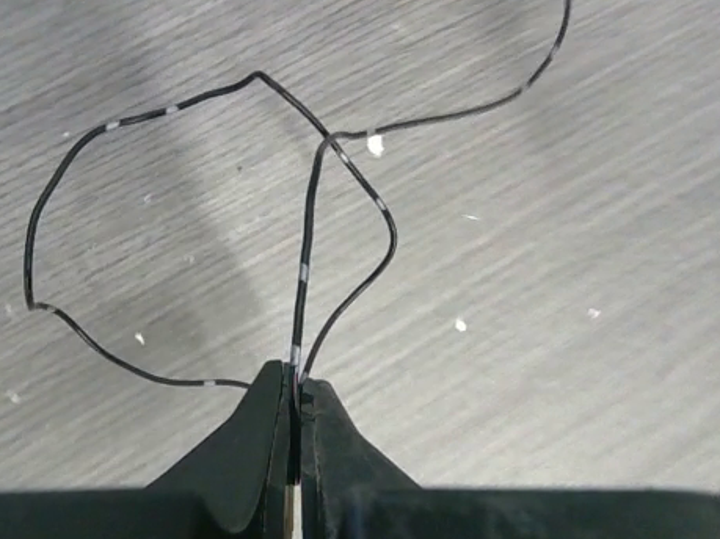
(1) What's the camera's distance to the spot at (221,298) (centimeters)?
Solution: 17.9 cm
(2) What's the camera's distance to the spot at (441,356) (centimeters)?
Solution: 21.0 cm
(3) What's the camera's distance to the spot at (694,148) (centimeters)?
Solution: 22.6 cm
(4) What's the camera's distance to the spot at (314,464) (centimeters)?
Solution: 9.0 cm
